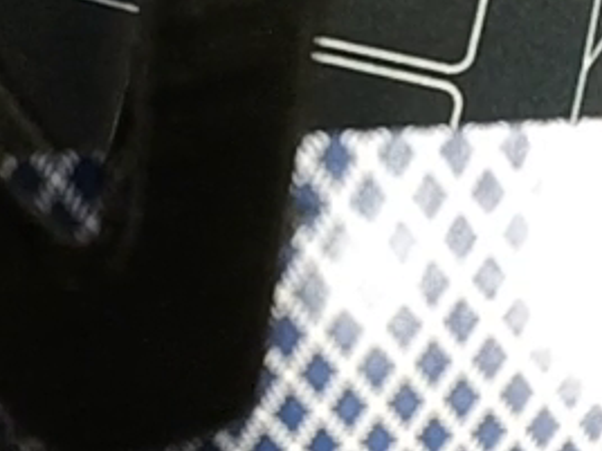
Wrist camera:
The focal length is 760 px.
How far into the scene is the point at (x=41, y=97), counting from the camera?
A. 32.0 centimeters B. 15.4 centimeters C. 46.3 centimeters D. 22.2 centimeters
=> B.
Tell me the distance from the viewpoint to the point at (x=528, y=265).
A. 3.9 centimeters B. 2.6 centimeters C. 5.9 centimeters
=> C.
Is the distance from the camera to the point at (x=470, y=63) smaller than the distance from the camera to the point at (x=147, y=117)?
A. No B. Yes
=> A.
